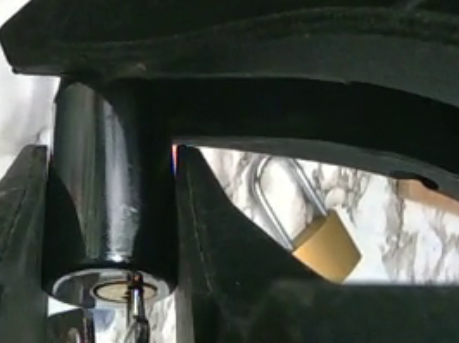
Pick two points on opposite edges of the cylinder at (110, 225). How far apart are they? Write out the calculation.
Physical span: about 4.1 cm
Opposite edges: (108, 306), (116, 86)
Span in the image = sqrt((116 - 108)^2 + (306 - 86)^2) = 220 px
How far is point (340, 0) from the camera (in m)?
0.106
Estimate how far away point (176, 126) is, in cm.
14.3
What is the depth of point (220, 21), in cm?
11.7
